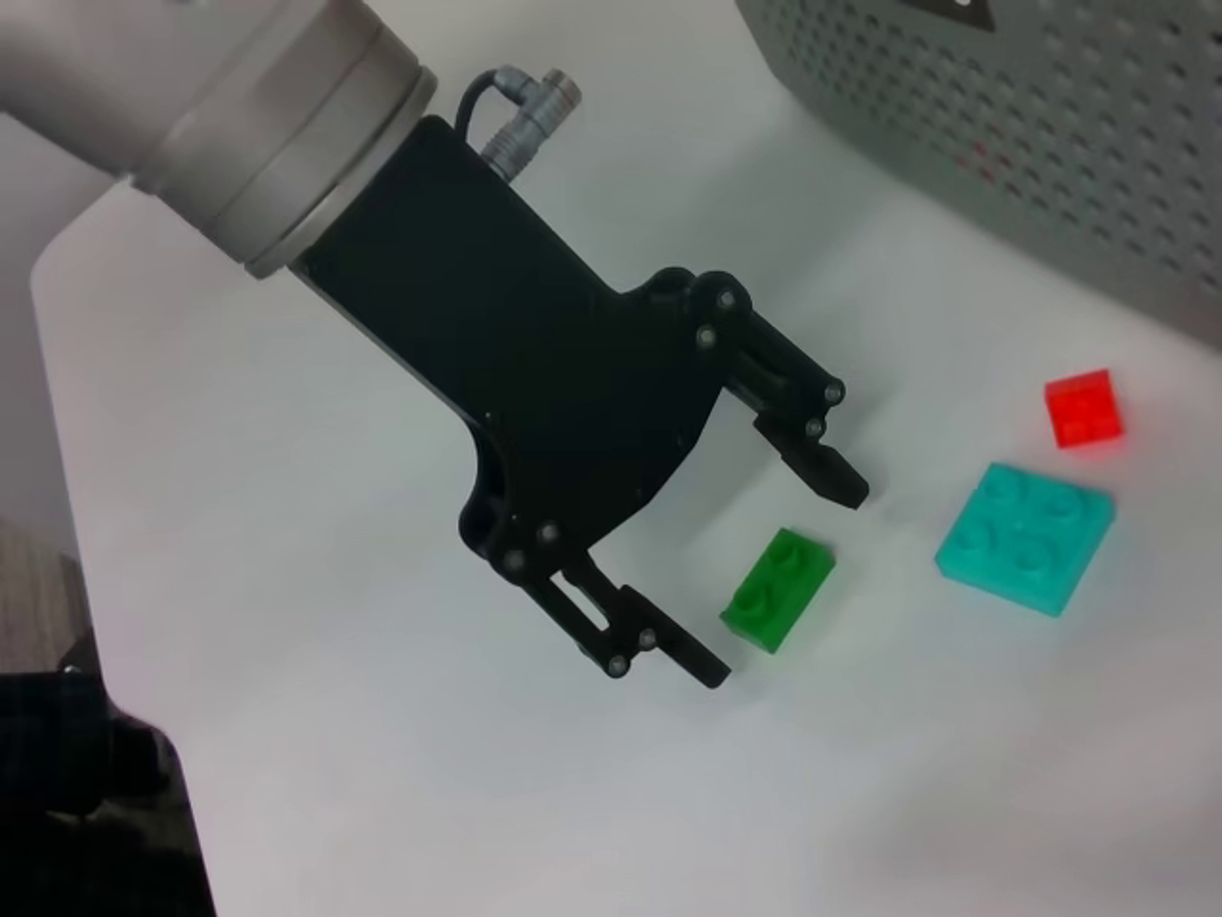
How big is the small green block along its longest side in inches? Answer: approximately 1.3 inches
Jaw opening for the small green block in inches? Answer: approximately 0.7 inches
